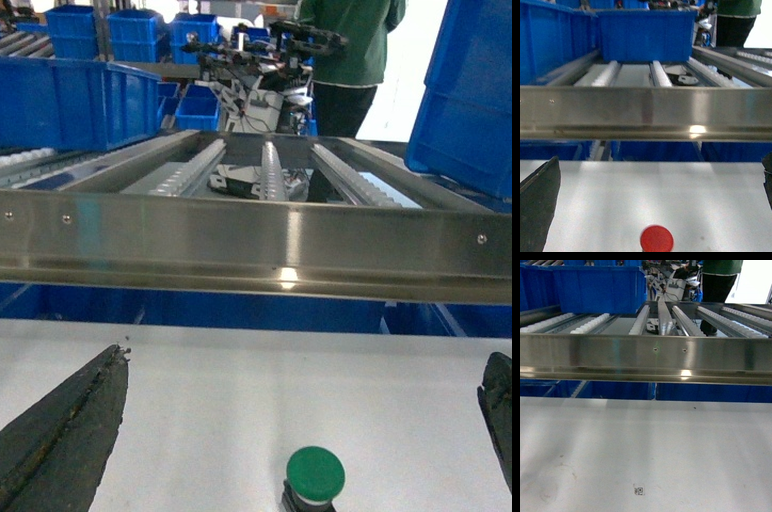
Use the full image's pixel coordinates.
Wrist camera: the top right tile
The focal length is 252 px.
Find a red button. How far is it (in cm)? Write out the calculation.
Position in the image: (657, 240)
Opposite edges: (640, 240), (673, 240)
Apparent size = 673 - 640 = 33 px
Physical size ≈ 3.8 cm
Depth = focal length * physical size / apparent size = 252 * 3.8 / 33 = 29.0 cm
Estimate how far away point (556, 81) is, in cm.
46.7
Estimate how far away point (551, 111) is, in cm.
42.3
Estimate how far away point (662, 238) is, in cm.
29.0
